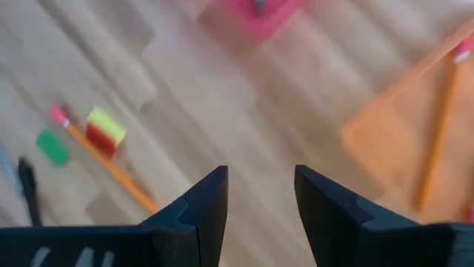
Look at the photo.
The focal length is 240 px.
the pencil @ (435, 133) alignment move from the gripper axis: right by 196 millimetres, down by 33 millimetres
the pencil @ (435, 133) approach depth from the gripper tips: 144 millimetres
